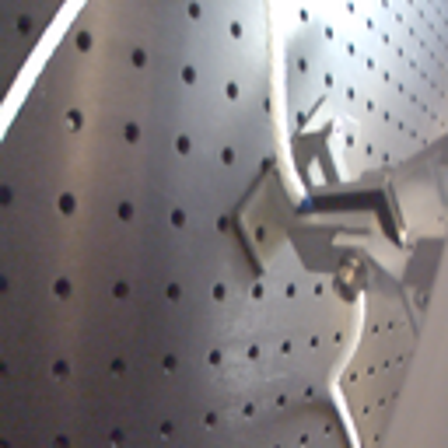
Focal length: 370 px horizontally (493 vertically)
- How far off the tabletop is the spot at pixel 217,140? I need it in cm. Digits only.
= 0.0
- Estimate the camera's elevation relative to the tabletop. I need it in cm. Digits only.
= 14.3
